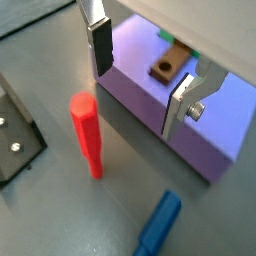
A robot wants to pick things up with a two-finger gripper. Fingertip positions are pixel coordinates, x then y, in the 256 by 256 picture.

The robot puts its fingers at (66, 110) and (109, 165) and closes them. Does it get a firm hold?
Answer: Yes

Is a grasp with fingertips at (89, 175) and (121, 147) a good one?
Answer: No

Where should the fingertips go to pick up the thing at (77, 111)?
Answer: [[66, 141], [110, 124]]

